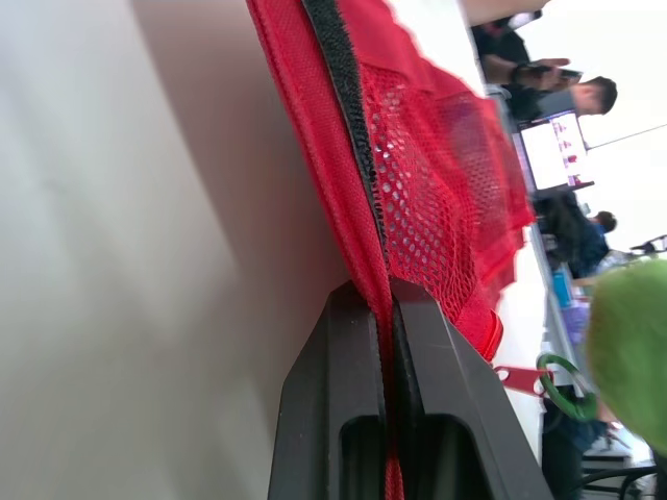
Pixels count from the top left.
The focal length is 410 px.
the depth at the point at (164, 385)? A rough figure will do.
7 centimetres
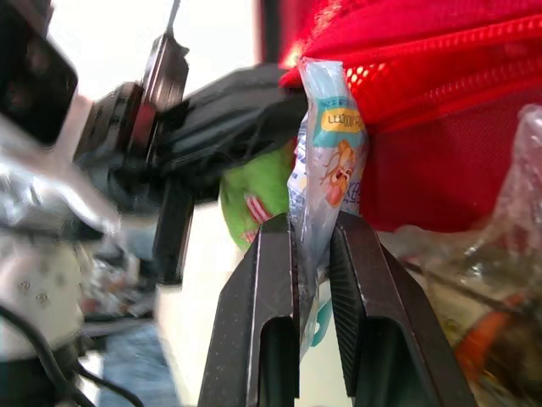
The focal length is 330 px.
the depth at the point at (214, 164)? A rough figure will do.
13 centimetres
